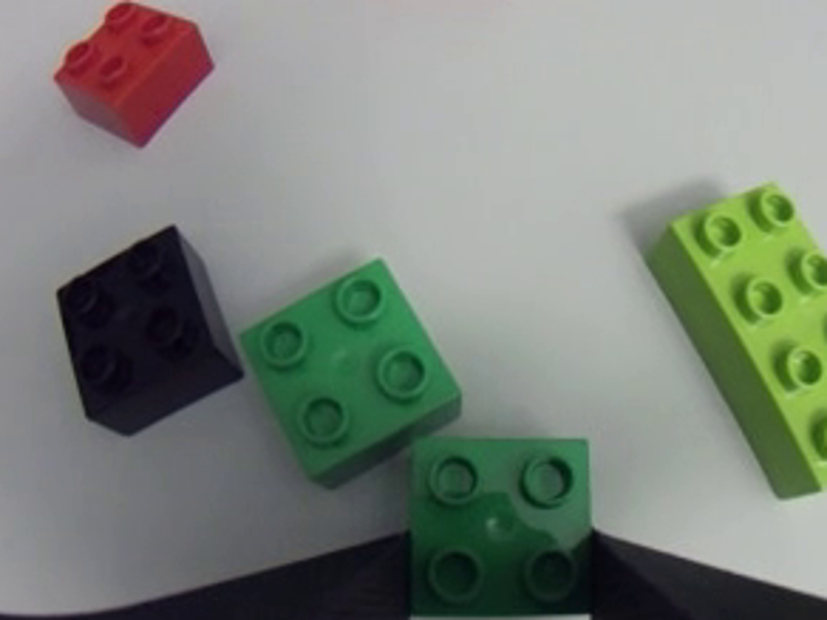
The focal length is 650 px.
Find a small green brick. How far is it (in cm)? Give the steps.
Position in the image: (349, 366)
Edge pixels: (274, 417), (427, 330)
Apparent size = sqrt((427 - 274)**2 + (417 - 330)**2) = 176 px
Physical size ~ 3.2 cm
Distance from the camera = focal length * physical size / apparent size = 650 * 3.2 / 176 = 11.8 cm
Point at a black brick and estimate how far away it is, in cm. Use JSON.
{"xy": [151, 329], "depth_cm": 11.0}
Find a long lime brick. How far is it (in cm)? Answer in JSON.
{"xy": [788, 332], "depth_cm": 12.3}
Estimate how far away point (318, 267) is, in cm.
13.8
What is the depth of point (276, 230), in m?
0.14
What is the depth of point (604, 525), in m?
0.13
